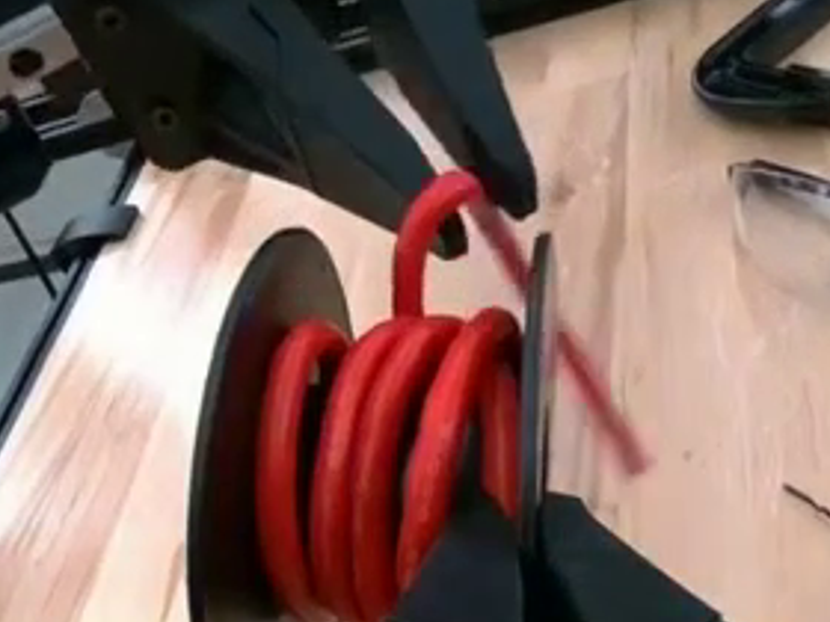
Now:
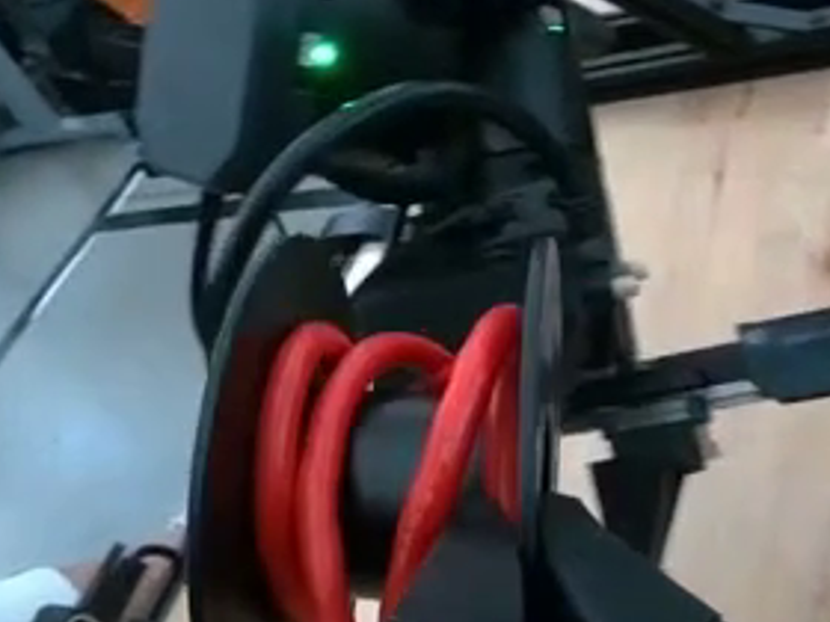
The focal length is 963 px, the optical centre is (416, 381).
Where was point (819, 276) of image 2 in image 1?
[550, 208]
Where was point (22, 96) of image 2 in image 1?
out of view
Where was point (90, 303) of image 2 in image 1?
out of view
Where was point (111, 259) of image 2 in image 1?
out of view
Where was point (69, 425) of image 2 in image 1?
out of view
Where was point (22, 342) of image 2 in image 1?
out of view
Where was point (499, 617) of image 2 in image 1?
on the gripper
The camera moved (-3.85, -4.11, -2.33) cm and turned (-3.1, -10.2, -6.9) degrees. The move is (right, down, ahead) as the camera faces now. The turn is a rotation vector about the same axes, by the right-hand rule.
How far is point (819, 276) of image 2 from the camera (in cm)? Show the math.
Same point in image 1: (550, 208)
Lens distortion: small
Corrected for the turn = (550, 208) rotated by (3.1, 10.2, 6.9) degrees = (758, 174)
Parallax in y = 174 - 276 = -102 px
Pixels from centre = 174 - 381 = -207 px
Depth = (focal length · move down - pixels from centre · move ahead) / parallax = (963 · (-4.11) - (-207) · (-2.33)) / (-102) = (-3957.93 - 482.31) / (-102) = -4440.24 / (-102) = 43.5 cm
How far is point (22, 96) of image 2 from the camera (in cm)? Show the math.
Same point in image 1: out of view, so can't triangulate
Estimated depth ≈ 307.2 cm
